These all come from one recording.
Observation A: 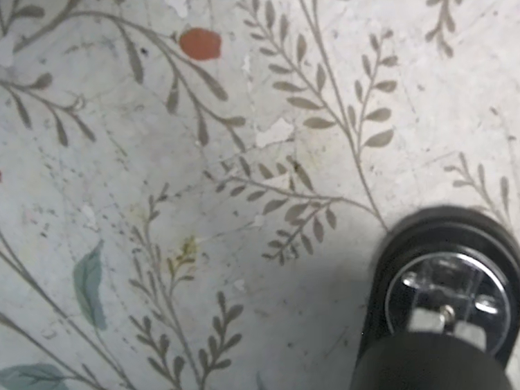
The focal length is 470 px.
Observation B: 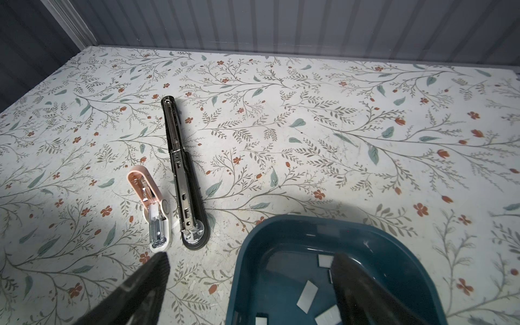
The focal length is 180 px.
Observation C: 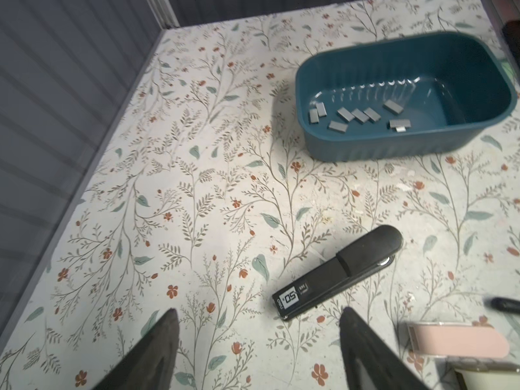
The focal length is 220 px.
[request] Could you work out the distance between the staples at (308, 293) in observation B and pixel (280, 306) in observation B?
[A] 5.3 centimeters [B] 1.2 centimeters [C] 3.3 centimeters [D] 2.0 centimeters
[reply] C
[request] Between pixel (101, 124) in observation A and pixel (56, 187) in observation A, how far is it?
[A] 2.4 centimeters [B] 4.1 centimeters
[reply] A
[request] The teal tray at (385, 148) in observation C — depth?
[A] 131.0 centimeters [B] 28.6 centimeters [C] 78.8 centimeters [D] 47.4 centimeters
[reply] B
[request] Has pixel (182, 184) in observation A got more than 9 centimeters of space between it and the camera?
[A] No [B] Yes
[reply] B
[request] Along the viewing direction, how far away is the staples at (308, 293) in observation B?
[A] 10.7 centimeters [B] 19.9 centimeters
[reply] B
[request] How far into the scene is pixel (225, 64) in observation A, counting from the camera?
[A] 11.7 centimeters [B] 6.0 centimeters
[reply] A
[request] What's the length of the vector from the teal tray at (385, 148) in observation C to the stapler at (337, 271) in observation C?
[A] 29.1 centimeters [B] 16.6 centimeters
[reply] B
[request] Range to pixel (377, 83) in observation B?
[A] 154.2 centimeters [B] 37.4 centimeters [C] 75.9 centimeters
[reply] B
